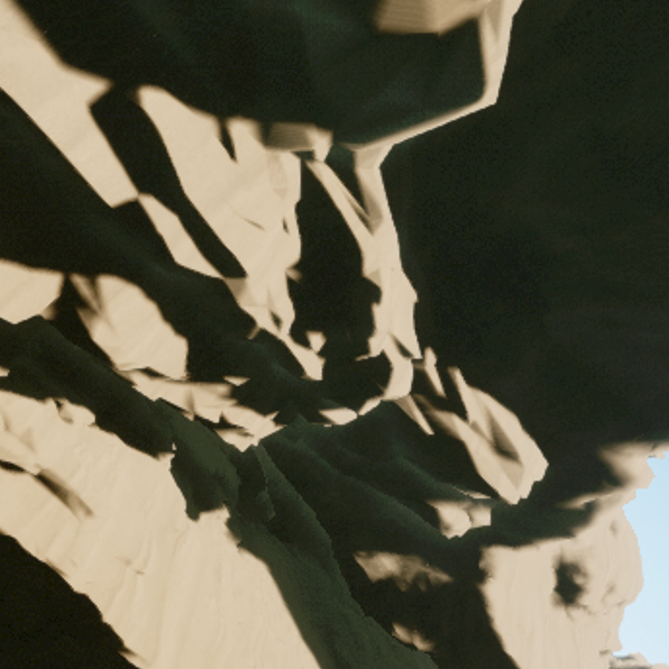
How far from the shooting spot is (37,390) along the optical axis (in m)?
13.5

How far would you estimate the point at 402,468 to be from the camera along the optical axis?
23.3 m

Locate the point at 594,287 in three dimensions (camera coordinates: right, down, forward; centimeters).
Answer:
(878, -157, 2043)

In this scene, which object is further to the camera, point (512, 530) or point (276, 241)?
point (512, 530)

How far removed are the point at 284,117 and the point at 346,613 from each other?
2547cm

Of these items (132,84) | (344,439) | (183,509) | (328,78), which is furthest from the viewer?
(344,439)

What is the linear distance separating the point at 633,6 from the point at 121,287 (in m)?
13.5

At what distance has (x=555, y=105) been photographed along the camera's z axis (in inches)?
673

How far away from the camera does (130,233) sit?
1007 centimetres

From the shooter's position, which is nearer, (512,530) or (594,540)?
(512,530)

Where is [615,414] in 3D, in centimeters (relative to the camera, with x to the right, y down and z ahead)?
(1039, 293, 2231)

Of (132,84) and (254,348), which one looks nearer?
(132,84)

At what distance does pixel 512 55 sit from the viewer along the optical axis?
1504cm

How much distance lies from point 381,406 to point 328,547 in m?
16.2

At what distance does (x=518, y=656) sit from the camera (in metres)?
23.9

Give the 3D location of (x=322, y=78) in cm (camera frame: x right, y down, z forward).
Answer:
(-15, -381, 926)

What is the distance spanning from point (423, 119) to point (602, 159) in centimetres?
1059

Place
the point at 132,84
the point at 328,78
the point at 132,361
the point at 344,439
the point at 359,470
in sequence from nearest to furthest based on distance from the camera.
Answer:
the point at 132,84 < the point at 328,78 < the point at 132,361 < the point at 344,439 < the point at 359,470

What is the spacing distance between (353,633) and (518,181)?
21053 mm

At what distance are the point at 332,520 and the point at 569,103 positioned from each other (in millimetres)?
19520

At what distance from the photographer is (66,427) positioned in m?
13.7

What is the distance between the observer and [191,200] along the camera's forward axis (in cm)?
965

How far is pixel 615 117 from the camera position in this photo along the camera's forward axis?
1747 cm
